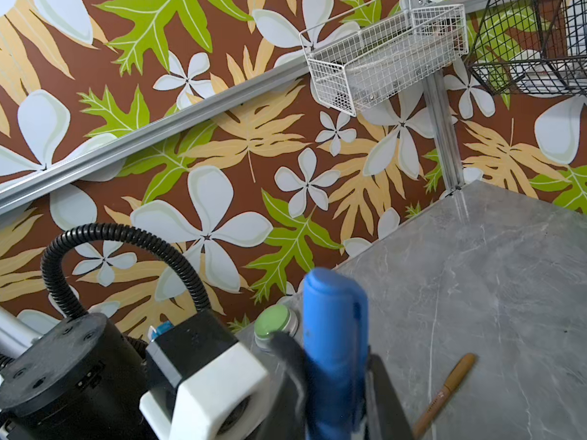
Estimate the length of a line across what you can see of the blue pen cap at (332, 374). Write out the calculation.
Real size ≈ 1.5 cm
Endpoints: (308, 374), (365, 374)
Size in the image = 365 - 308 = 57 px
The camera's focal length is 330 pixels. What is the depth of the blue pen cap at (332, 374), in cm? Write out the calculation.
Distance = focal length * real size / size in the image = 330 * 1.5 / 57 = 8.7 cm
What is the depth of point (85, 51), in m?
0.518
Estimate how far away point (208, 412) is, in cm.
11.9
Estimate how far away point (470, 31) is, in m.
0.621
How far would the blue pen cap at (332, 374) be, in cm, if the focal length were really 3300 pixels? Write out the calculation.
Distance = focal length * real size / size in the image = 3300 * 1.5 / 57 = 86.8 cm
